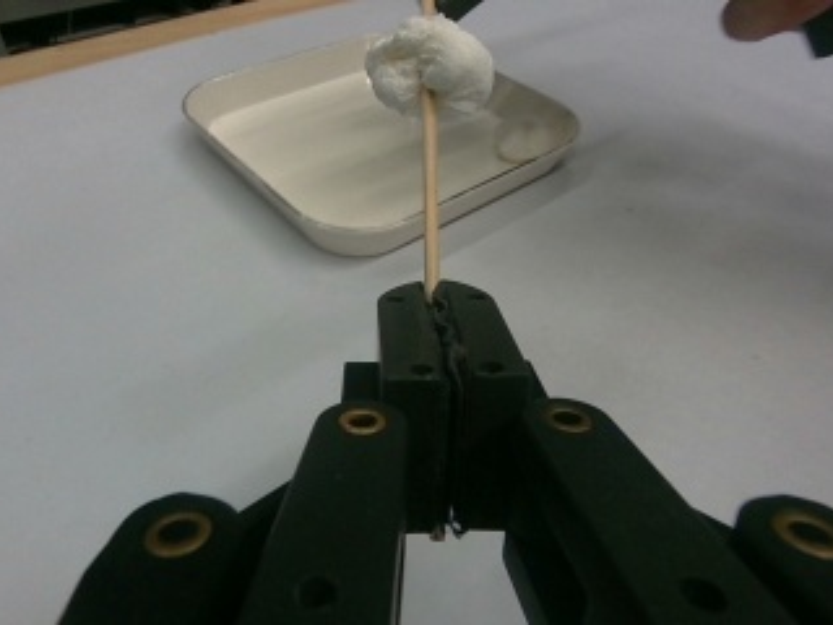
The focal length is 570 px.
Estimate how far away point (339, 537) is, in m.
0.053
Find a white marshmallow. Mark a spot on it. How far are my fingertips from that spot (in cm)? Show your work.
Where the fingertips would meet: at (425, 350), depth: about 11.4 cm
White marshmallow: at (433, 55), depth: about 16.7 cm
Ahead = object depth - fingertip depth = 16.7 - 11.4 = 5.3 cm
Right of the fingertips: about 0.7 cm
Down from the fingertips: about -8.4 cm
Straight-line distance = sqrt(ahead^2 + right^2 + down^2) = sqrt(5.3^2 + 0.7^2 + (-8.4)^2) = 10.0 cm
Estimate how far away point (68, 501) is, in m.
0.155
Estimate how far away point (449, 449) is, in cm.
7.9
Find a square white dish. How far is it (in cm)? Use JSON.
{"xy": [290, 115], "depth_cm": 29.7}
